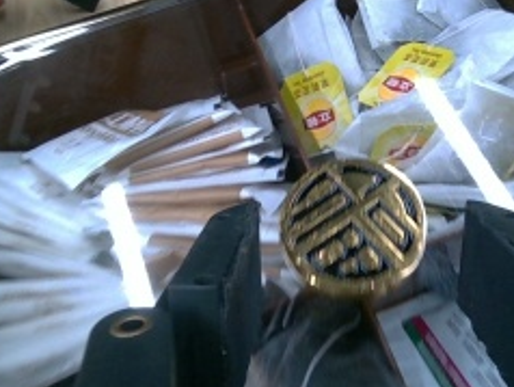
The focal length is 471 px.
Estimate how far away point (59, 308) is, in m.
0.135
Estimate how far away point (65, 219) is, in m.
0.156
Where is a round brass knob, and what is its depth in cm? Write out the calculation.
Pixel: (352, 228)
Edge pixels: (279, 227), (426, 227)
Size in pixels = 426 - 279 = 147 px
Real size ~ 3.3 cm
Distance = focal length * real size / size in pixels = 471 * 3.3 / 147 = 10.6 cm
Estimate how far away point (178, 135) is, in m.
0.178
